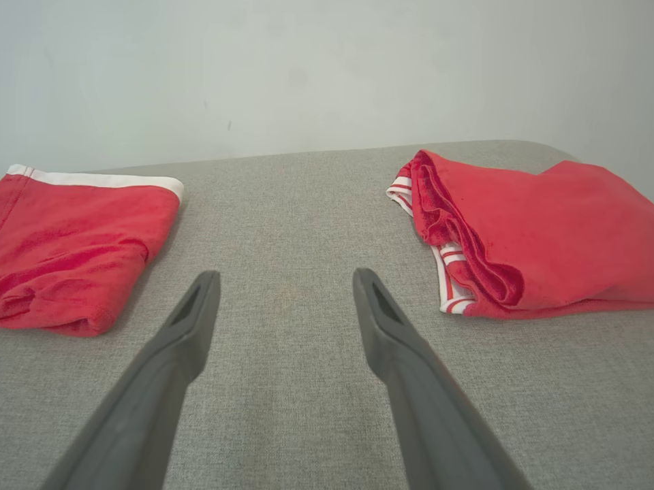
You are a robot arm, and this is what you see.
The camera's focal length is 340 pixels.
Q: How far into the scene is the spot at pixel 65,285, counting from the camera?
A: Looking through the camera, the spot at pixel 65,285 is about 190 millimetres away.
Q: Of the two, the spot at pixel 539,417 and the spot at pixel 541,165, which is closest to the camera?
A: Of the spot at pixel 539,417 and the spot at pixel 541,165, the shallower in depth is the spot at pixel 539,417.
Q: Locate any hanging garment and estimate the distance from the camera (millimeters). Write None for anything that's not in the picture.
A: None
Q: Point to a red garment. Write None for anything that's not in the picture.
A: 557,237
